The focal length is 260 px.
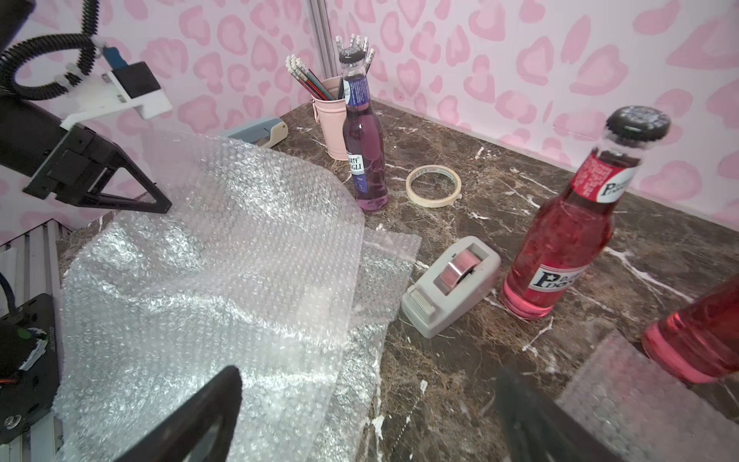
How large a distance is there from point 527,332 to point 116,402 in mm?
466

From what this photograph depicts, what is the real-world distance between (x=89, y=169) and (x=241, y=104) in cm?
50.7

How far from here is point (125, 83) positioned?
0.818 ft

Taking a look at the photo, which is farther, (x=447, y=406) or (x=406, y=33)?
(x=406, y=33)

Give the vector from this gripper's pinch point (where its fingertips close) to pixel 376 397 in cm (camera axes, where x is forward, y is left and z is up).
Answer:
(17.3, -0.9, -11.0)

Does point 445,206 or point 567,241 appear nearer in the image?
point 567,241

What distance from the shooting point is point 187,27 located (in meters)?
0.539

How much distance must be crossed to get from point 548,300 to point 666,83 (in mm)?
323

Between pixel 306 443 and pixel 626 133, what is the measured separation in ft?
1.115

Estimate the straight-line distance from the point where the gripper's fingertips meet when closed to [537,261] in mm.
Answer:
208

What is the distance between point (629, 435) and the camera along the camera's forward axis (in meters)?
0.225

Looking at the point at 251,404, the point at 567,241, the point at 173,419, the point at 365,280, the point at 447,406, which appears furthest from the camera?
the point at 365,280

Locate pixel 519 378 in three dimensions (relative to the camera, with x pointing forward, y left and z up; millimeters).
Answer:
(84, -49, -44)

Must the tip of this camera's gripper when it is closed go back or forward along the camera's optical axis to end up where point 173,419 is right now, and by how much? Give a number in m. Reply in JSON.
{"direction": "back", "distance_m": 0.027}

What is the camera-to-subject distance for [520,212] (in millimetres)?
390

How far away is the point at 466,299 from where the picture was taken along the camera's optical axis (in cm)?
28.5

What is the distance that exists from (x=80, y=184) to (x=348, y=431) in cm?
33.6

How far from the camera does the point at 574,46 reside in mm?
373

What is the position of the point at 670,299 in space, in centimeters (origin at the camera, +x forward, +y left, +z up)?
(28.9, -34.1, -7.1)

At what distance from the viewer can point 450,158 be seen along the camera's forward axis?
1.604 ft

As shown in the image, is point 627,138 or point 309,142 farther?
point 309,142

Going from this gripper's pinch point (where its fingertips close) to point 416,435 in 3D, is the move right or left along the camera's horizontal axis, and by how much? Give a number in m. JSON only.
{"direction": "right", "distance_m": 0.047}

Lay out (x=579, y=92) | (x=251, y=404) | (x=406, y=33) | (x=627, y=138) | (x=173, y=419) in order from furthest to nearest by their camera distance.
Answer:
(x=406, y=33) > (x=579, y=92) > (x=251, y=404) > (x=627, y=138) > (x=173, y=419)

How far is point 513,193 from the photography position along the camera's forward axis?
0.416 m

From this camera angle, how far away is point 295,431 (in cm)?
26.0

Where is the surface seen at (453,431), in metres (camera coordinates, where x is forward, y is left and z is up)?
(0.244, -0.082, -0.176)

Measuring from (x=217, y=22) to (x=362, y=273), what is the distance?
61.6cm
